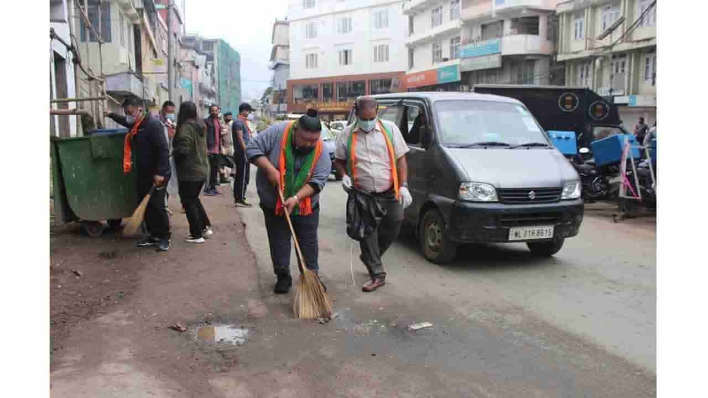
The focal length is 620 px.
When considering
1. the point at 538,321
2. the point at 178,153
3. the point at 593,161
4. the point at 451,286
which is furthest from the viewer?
the point at 593,161

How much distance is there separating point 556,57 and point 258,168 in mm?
35259

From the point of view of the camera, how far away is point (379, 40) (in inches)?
2315

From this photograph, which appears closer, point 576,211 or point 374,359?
point 374,359

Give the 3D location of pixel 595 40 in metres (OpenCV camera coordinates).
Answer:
(13.06, -8.57, 33.38)

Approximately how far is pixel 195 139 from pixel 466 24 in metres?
38.8

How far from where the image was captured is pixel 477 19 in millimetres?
41375

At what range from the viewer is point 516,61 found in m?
38.8

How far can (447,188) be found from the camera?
21.5 ft

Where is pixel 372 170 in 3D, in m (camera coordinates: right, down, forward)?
(0.17, -0.27, 5.77)

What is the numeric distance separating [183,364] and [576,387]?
2.45 metres

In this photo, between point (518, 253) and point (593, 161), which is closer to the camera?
point (518, 253)

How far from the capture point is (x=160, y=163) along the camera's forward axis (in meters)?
7.00

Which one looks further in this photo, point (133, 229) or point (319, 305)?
point (133, 229)

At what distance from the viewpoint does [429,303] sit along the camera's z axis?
17.7ft

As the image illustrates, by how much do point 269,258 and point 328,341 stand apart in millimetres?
2638

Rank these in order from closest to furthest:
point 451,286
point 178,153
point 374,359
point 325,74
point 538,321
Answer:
1. point 374,359
2. point 538,321
3. point 451,286
4. point 178,153
5. point 325,74

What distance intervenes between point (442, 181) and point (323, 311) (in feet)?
7.68

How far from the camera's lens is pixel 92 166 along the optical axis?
746cm

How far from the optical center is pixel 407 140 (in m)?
7.75

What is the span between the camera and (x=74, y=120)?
1677 centimetres

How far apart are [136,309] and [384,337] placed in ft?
6.85

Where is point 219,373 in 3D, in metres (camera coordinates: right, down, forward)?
(-0.84, 1.09, 3.87)
